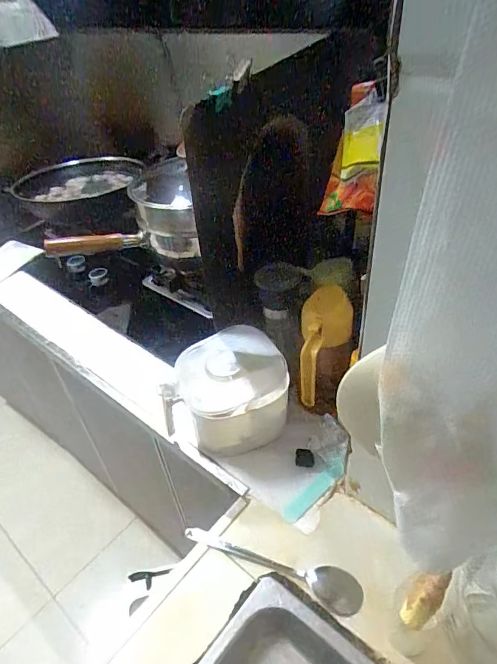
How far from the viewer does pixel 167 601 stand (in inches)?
18.17

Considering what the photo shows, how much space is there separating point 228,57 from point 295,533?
20.37 inches

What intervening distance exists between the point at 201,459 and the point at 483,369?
0.460 m

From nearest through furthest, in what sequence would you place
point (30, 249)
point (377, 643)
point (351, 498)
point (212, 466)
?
point (377, 643)
point (351, 498)
point (212, 466)
point (30, 249)

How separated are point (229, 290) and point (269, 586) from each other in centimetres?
56.3

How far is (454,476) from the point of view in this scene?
230 mm

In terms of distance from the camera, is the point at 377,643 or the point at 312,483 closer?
the point at 377,643

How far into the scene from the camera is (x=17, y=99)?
1510 mm

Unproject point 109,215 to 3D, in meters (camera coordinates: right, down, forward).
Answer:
(-0.274, -0.228, 0.864)

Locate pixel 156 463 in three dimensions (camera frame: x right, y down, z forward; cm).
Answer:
(-26.2, 37.6, 125.0)

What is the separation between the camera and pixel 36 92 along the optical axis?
4.611 ft

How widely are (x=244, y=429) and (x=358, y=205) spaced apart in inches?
11.93

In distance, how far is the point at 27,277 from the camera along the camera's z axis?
1008 mm

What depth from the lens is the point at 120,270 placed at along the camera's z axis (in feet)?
3.019

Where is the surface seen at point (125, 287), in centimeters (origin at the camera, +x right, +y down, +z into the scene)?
(-26.8, -9.7, 95.6)

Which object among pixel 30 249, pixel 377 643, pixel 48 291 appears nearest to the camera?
pixel 377 643

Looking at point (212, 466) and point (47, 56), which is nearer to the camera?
point (212, 466)

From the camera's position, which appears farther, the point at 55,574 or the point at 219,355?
the point at 55,574

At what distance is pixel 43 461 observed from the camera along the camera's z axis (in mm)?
1674

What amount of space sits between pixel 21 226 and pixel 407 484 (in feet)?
3.631

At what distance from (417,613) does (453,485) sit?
0.633 ft

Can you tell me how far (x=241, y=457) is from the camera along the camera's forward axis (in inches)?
23.40

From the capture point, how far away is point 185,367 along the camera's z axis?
2.006ft
